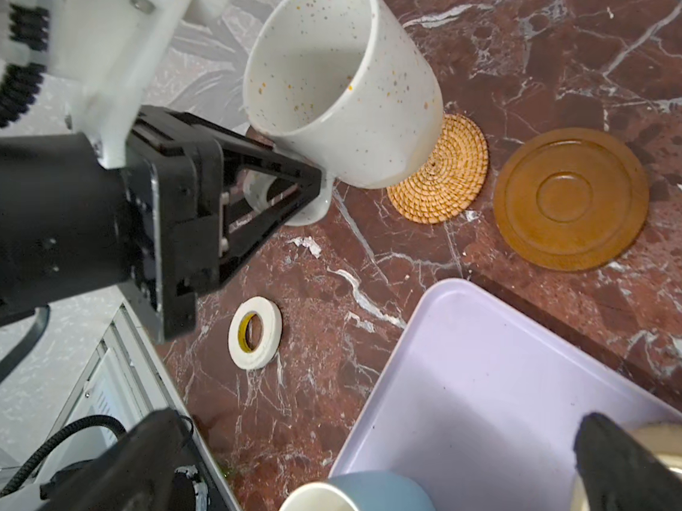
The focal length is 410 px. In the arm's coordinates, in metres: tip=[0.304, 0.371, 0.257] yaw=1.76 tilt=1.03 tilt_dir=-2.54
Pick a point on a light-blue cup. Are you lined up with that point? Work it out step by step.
Light-blue cup: pixel (391, 504)
Spot straight below the gripper: (561, 408)
Offset right in the image ≈ -0.099 m
Offset up in the image ≈ -0.050 m
Image right, in the arm's axes = (cos(yaw), sin(yaw)) = (cos(1.76), sin(1.76)) = (-0.188, 0.982)
Image up, in the arm's axes = (-sin(yaw), cos(yaw)) = (-0.982, -0.188)
Move = offset right × image right + offset up × image up = -0.099 × (-0.188, 0.982) + (-0.050) × (-0.982, -0.188) = (0.068, -0.088) m
New position = tip + move = (0.304, 0.371) + (0.068, -0.088) = (0.372, 0.283) m
Distance to move = √(0.068² + (-0.088)²) = 0.111 m
Lined up (within 0.02 m)? 0.111 ≥ 0.02, so no
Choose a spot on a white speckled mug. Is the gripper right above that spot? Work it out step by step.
White speckled mug: pixel (363, 90)
Spot straight below the gripper: (561, 408)
Offset right in the image ≈ -0.023 m
Offset up in the image ≈ 0.127 m
Image right, in the arm's axes = (cos(yaw), sin(yaw)) = (cos(1.76), sin(1.76)) = (-0.188, 0.982)
Image up, in the arm's axes = (-sin(yaw), cos(yaw)) = (-0.982, -0.188)
Move = offset right × image right + offset up × image up = -0.023 × (-0.188, 0.982) + 0.127 × (-0.982, -0.188) = (-0.120, -0.046) m
New position = tip + move = (0.304, 0.371) + (-0.120, -0.046) = (0.184, 0.325) m
Distance to move = √((-0.120)² + (-0.046)²) = 0.129 m
Lined up (within 0.02 m)? 0.129 ≥ 0.02, so no
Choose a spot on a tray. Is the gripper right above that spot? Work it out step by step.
Tray: pixel (482, 397)
Spot straight below the gripper: (561, 408)
Offset right in the image ≈ -0.055 m
Offset up in the image ≈ 0.007 m
Image right, in the arm's axes = (cos(yaw), sin(yaw)) = (cos(1.76), sin(1.76)) = (-0.188, 0.982)
Image up, in the arm's axes = (-sin(yaw), cos(yaw)) = (-0.982, -0.188)
Move = offset right × image right + offset up × image up = -0.055 × (-0.188, 0.982) + 0.007 × (-0.982, -0.188) = (0.003, -0.055) m
New position = tip + move = (0.304, 0.371) + (0.003, -0.055) = (0.307, 0.316) m
Distance to move = √(0.003² + (-0.055)²) = 0.055 m
Lined up (within 0.02 m)? 0.055 ≥ 0.02, so no
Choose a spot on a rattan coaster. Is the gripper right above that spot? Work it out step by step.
Rattan coaster: pixel (435, 194)
Spot straight below the gripper: (561, 408)
Offset right in the image ≈ -0.078 m
Offset up in the image ≈ 0.171 m
Image right, in the arm's axes = (cos(yaw), sin(yaw)) = (cos(1.76), sin(1.76)) = (-0.188, 0.982)
Image up, in the arm's axes = (-sin(yaw), cos(yaw)) = (-0.982, -0.188)
Move = offset right × image right + offset up × image up = -0.078 × (-0.188, 0.982) + 0.171 × (-0.982, -0.188) = (-0.153, -0.109) m
New position = tip + move = (0.304, 0.371) + (-0.153, -0.109) = (0.151, 0.262) m
Distance to move = √((-0.153)² + (-0.109)²) = 0.188 m
Lined up (within 0.02 m)? 0.188 ≥ 0.02, so no
